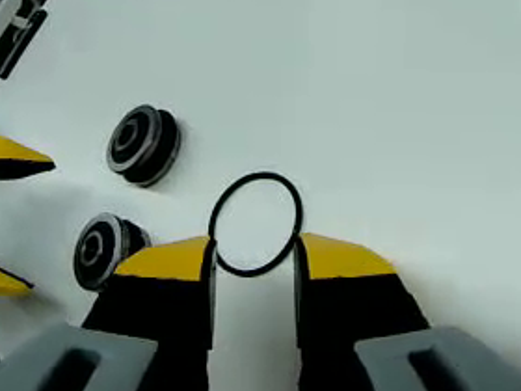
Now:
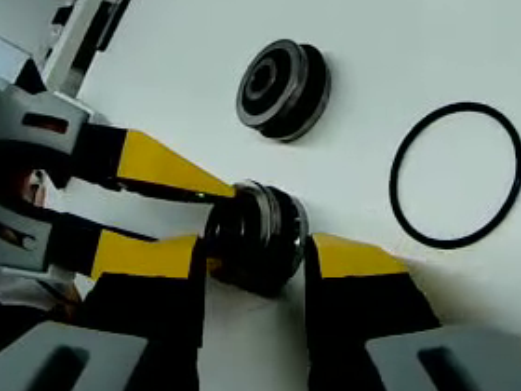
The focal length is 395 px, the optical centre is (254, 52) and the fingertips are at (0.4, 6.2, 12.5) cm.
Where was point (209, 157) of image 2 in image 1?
[83, 191]
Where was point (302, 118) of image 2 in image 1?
[155, 168]
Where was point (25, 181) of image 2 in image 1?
out of view
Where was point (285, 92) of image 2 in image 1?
[142, 147]
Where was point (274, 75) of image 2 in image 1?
[135, 133]
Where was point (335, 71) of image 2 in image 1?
[185, 134]
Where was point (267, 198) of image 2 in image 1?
[121, 229]
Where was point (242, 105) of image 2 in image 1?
[110, 154]
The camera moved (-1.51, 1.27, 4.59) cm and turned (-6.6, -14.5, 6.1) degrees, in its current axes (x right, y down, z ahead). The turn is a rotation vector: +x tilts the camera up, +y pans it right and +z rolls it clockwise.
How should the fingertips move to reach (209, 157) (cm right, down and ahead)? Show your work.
Same point in image 1: (83, 191)
Lens distortion: too large to triangulate
Depth by eye: about 21.1 cm
Right of the camera: about -2.5 cm
Down from the camera: about 5.8 cm
Offset = (right, down, depth) - fingertips = (-2.5, 5.8, 21.1) - (0.4, 6.2, 12.5) = (-2.9, -0.4, 8.6) cm
Between the fingers? no
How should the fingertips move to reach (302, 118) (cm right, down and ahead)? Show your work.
Same point in image 1: (155, 168)
Lens distortion: too large to triangulate
Depth by eye: about 15.5 cm
Right of the camera = (x - centre x) * depth / focal length = (302 - 254) * 15.5 / 395 = 1.9 cm
Down from the camera = (y - centre y) * depth / focal length = (118 - 52) * 15.5 / 395 = 2.6 cm
Offset = (right, down, depth) - fingertips = (1.9, 2.6, 15.5) - (0.4, 6.2, 12.5) = (1.5, -3.6, 3.0) cm
Between the fingers? no
